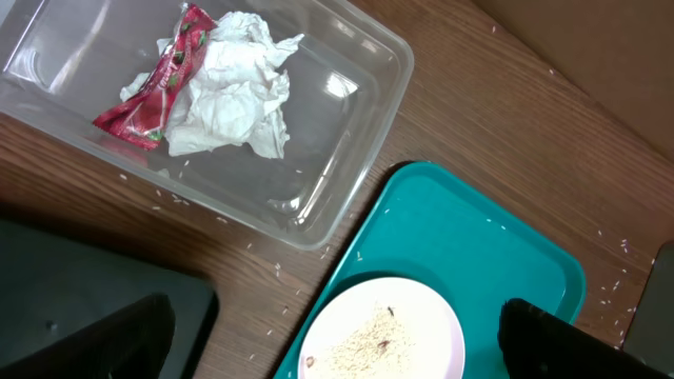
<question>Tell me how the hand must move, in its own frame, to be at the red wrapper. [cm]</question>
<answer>In the end effector's own frame, reaching the red wrapper takes a move of 15.7 centimeters to the left, 2.3 centimeters up and 21.7 centimeters forward.</answer>
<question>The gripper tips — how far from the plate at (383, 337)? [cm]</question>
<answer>The Euclidean distance from the gripper fingertips to the plate is 31.3 centimeters.</answer>
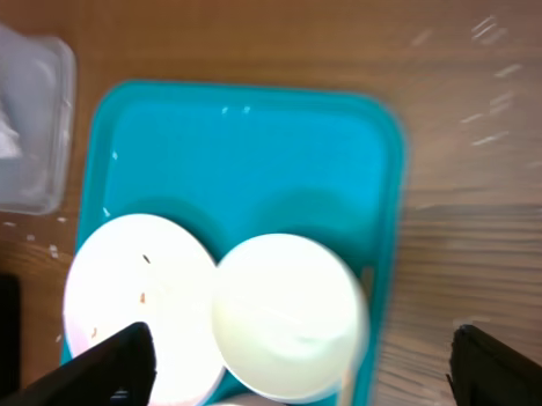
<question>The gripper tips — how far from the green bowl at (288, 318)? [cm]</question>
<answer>The Euclidean distance from the gripper fingertips to the green bowl is 20.5 centimeters.</answer>
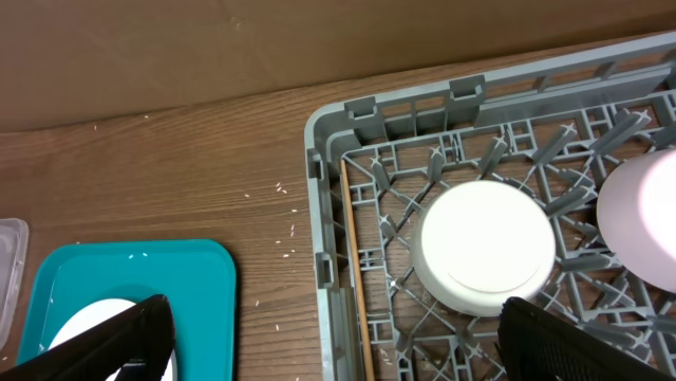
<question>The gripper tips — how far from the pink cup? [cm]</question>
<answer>The Euclidean distance from the gripper fingertips to the pink cup is 27.1 centimeters.</answer>
